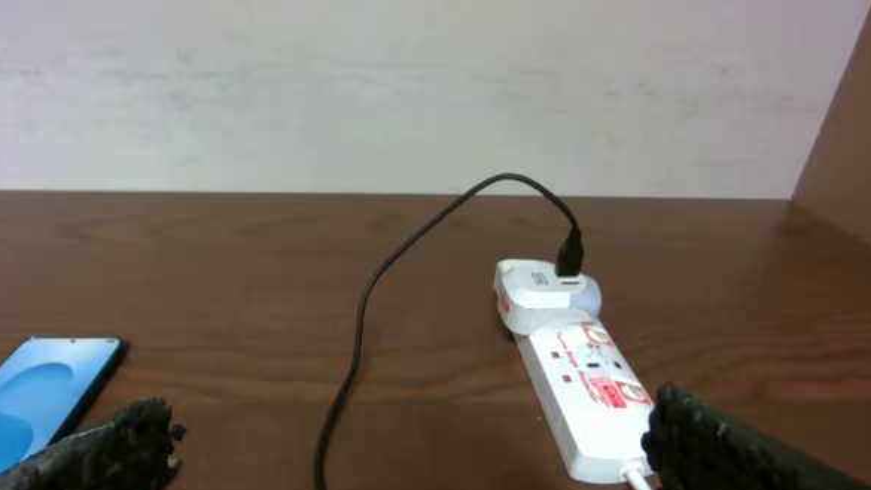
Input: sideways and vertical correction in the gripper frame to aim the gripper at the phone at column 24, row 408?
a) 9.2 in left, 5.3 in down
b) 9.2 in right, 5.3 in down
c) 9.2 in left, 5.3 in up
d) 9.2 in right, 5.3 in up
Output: a) 9.2 in left, 5.3 in down
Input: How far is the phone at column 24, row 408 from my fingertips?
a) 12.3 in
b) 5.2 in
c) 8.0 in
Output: a) 12.3 in
